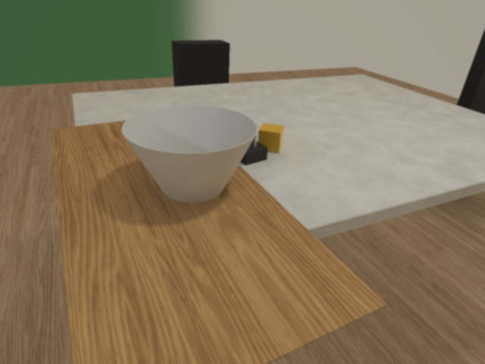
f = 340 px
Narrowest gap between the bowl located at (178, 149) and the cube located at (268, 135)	4.5 inches
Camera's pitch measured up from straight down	60°
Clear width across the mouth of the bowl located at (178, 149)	8.0 inches
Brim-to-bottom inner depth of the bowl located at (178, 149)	4.2 inches
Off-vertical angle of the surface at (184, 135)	25°
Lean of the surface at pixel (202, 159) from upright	23°
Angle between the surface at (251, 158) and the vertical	0°
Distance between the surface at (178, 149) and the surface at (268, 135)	7.7 inches
